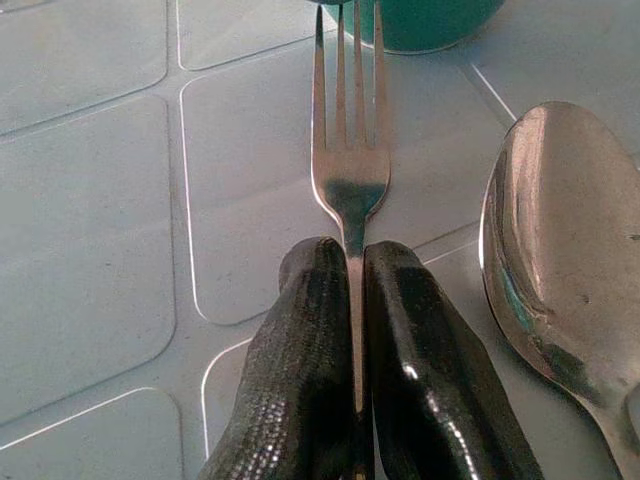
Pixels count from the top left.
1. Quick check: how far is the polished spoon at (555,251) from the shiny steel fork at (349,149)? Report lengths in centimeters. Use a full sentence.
The distance of the polished spoon at (555,251) from the shiny steel fork at (349,149) is about 6.3cm.
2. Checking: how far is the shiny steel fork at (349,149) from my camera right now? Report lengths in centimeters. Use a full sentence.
Looking through the camera, the shiny steel fork at (349,149) is about 12.5cm away.
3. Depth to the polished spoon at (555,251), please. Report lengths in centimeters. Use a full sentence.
The camera sees the polished spoon at (555,251) at a depth of 9.5cm.
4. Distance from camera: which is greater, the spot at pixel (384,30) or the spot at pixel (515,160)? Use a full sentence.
Of the spot at pixel (384,30) and the spot at pixel (515,160), the more distant from the viewpoint is the spot at pixel (384,30).
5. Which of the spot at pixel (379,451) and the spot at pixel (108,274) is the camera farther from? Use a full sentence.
Comparing the spot at pixel (379,451) with the spot at pixel (108,274), the object at greater depth is the spot at pixel (108,274).
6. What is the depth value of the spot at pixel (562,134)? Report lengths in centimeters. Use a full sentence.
In this image, the depth of the spot at pixel (562,134) is roughly 11.2cm.
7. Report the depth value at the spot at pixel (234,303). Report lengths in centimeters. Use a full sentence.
The range from the camera to the spot at pixel (234,303) is 10.3cm.
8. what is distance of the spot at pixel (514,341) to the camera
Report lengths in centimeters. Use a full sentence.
The camera depth at the spot at pixel (514,341) is 9.1cm.
